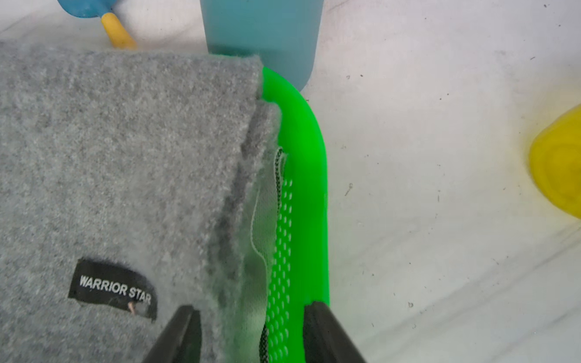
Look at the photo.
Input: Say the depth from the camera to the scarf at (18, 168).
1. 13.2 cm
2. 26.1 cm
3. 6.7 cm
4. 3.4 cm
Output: 1
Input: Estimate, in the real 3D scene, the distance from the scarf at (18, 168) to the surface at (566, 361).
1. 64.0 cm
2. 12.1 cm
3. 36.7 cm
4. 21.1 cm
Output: 3
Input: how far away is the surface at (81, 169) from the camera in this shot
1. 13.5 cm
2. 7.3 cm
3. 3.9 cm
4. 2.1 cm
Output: 1
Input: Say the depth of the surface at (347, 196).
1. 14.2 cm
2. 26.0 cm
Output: 2
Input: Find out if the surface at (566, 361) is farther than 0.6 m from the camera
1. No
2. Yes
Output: 1
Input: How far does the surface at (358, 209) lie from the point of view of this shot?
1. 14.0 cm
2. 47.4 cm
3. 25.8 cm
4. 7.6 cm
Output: 3
